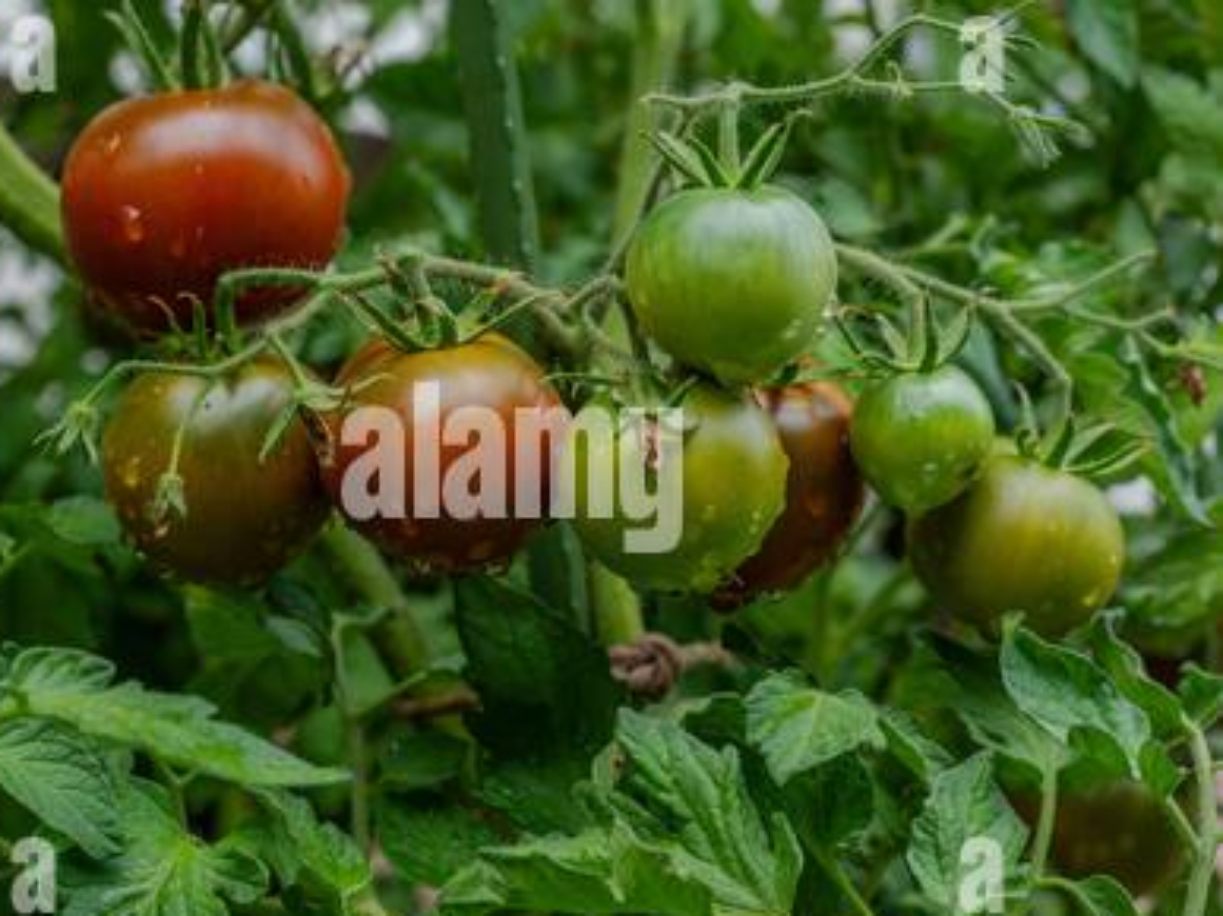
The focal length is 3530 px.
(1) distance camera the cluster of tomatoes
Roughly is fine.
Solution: The depth is 730 mm.
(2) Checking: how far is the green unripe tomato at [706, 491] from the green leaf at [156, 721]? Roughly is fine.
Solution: 131 mm
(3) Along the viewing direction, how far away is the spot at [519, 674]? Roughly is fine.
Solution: About 816 mm from the camera.
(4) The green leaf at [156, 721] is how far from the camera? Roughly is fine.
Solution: About 691 mm from the camera.
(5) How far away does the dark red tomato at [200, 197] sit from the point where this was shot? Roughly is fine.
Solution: 789 mm from the camera.
